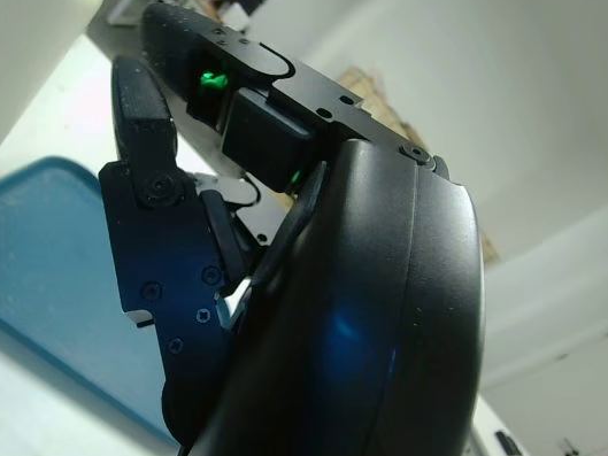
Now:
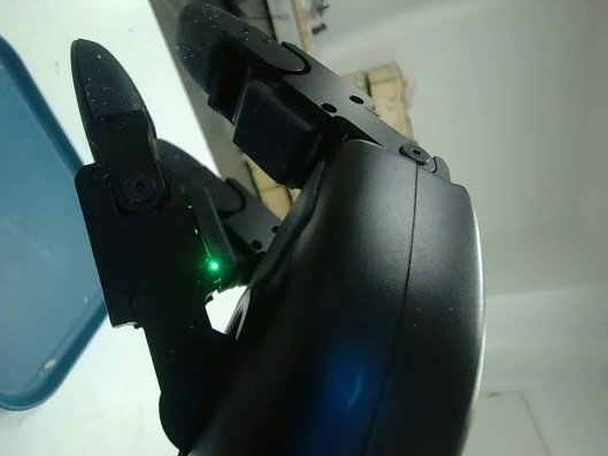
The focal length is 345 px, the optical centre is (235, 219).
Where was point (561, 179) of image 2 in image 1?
[562, 98]
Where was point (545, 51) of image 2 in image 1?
out of view
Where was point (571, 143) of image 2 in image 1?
[553, 62]
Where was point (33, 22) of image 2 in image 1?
[84, 144]
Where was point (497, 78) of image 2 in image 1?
[453, 38]
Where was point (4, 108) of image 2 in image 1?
[91, 213]
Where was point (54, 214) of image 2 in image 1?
hidden
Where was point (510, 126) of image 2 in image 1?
[488, 73]
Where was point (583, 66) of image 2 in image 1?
out of view
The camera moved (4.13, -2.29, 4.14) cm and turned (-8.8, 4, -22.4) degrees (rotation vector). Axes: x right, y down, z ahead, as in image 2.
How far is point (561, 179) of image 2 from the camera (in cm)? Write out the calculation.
Match in image 1: (562, 98)
Lens distortion: too large to triangulate
Estimated depth: about 302.8 cm
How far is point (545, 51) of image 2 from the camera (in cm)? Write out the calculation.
Match in image 1: out of view, so can't triangulate
Estimated depth: about 269.0 cm
